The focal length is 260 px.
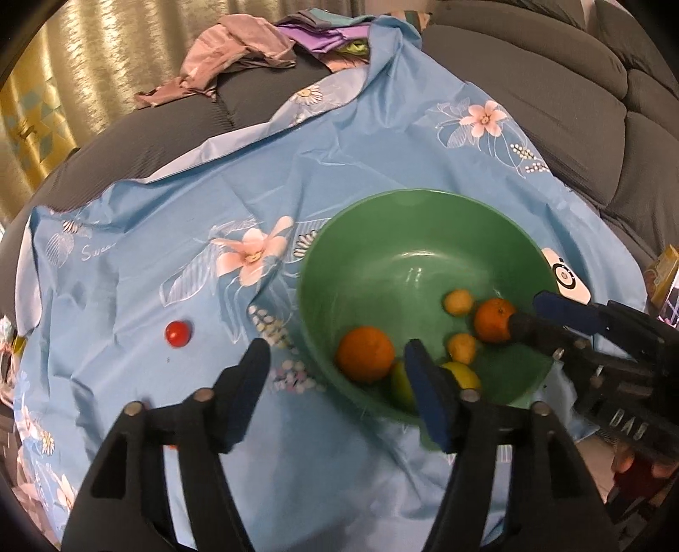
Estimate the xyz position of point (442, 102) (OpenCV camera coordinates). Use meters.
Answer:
(0.247, -0.422, 0.489)

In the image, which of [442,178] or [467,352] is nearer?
[467,352]

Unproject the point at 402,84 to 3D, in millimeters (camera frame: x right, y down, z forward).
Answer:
(153, -473, 494)

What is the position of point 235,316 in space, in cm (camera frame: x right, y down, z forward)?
(-10.4, 3.9, 24.2)

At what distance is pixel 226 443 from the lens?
0.060m

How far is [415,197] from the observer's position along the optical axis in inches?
9.18

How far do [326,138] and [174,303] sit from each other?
0.371 metres

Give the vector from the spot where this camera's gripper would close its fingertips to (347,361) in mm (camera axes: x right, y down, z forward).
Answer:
(5, 27, 54)

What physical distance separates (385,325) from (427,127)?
0.485m

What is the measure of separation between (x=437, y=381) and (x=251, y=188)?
394 mm

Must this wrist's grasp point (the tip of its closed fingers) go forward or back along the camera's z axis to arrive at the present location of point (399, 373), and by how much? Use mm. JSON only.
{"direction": "forward", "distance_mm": 51}

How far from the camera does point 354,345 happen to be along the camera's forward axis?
0.617 ft

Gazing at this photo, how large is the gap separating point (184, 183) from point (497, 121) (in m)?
0.663

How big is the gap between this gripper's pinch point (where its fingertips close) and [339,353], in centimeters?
6.4

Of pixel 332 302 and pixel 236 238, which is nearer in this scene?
pixel 332 302

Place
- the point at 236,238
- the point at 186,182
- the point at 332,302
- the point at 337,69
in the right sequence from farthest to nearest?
the point at 337,69
the point at 186,182
the point at 236,238
the point at 332,302

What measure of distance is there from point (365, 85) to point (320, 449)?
618mm

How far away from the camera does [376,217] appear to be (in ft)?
0.770

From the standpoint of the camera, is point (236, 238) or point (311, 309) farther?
point (236, 238)

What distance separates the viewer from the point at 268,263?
250 millimetres

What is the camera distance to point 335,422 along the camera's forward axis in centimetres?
16.0

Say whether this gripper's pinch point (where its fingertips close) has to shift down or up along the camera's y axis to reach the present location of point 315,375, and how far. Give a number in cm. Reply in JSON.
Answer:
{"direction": "down", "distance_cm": 3.7}

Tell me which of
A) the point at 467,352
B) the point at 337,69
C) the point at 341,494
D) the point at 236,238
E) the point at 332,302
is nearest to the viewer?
the point at 341,494

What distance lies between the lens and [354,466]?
5.57 inches

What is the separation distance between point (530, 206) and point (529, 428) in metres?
0.408

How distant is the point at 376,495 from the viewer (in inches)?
5.13

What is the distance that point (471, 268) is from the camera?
24.6 centimetres
